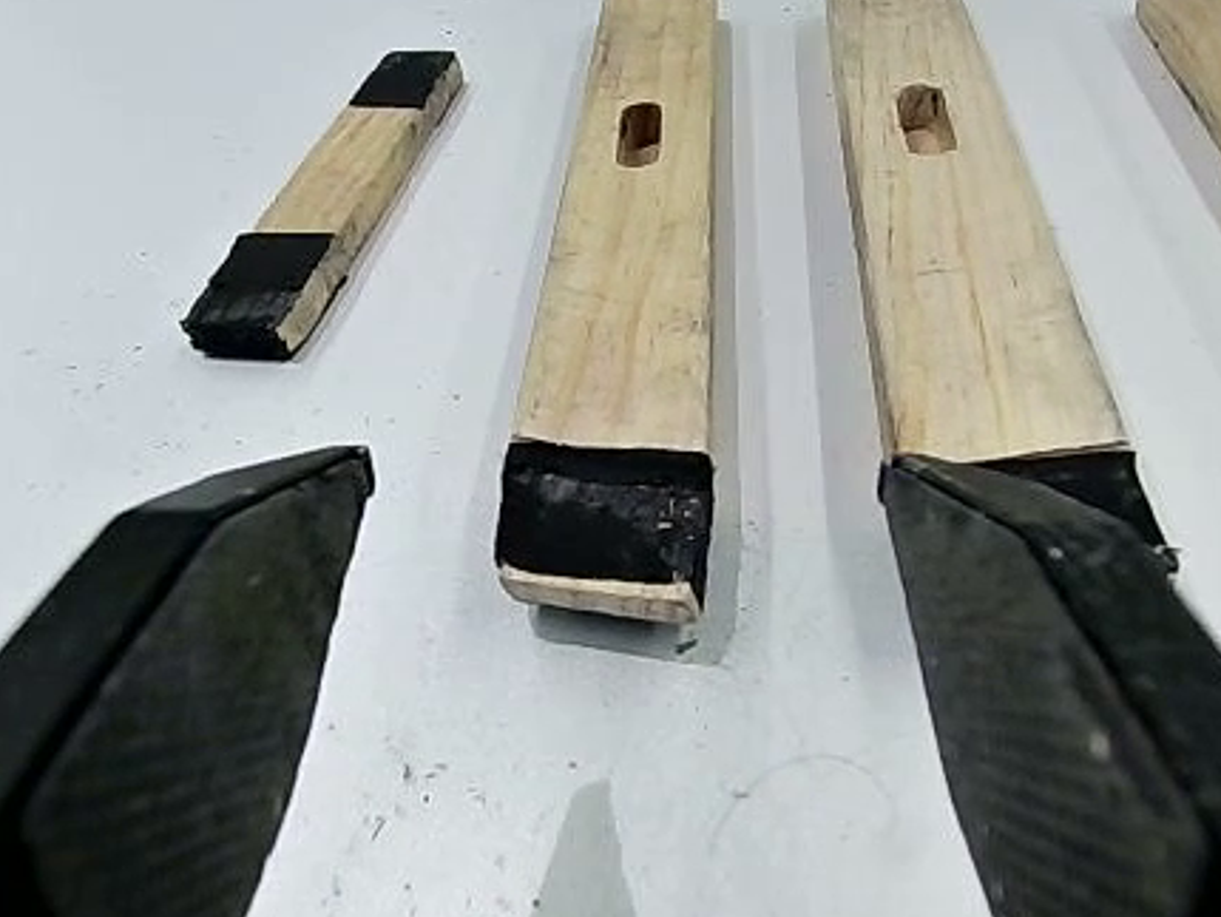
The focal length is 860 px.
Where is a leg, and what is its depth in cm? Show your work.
Pixel: (623, 251)
Endpoints: (539, 293), (714, 308)
Span in pixels = sqrt((714 - 539)^2 + (308 - 293)^2) = 176 px
True span ≈ 3.6 cm
Distance = focal length * true span / span in pixels = 860 * 3.6 / 176 = 17.6 cm
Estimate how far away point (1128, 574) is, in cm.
6.5
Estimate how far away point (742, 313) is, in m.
0.20
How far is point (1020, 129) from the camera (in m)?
0.24
